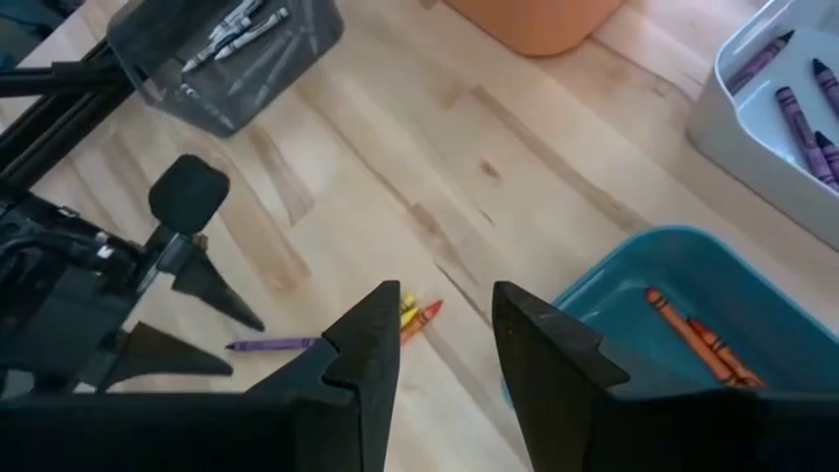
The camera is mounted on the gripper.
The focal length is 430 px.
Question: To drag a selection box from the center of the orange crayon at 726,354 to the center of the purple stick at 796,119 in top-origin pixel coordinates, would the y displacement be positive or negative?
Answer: negative

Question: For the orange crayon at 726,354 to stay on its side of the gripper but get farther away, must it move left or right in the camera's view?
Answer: right

